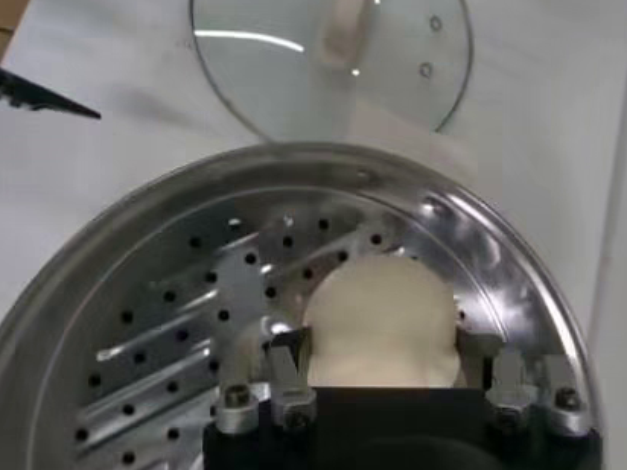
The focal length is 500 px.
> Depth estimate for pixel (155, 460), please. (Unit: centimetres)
Its depth is about 27.9 centimetres.
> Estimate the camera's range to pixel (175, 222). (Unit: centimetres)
29.5 centimetres from the camera.
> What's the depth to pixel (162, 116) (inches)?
17.7 inches.
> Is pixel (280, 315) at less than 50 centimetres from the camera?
yes
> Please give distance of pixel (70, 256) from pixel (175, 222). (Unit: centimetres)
The distance is about 8.5 centimetres.
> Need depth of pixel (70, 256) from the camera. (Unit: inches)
Its depth is about 8.5 inches.
